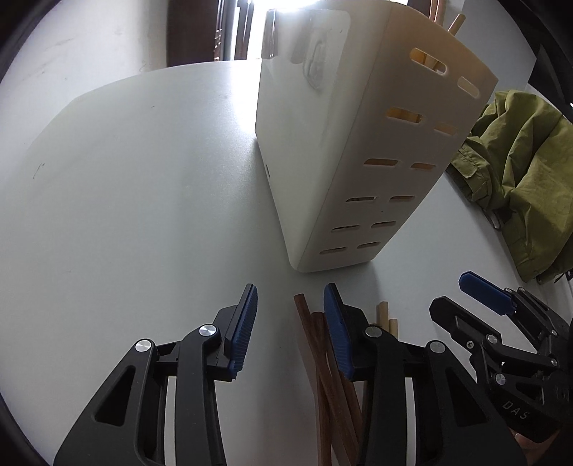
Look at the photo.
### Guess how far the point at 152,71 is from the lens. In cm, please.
around 42.8 centimeters

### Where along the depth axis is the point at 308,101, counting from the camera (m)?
around 0.089 meters

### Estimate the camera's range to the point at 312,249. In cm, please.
around 13.2 centimeters

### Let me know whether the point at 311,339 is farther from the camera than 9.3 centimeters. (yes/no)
yes

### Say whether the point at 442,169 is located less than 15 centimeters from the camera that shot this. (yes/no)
yes

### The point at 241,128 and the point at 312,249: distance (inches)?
around 8.4 inches

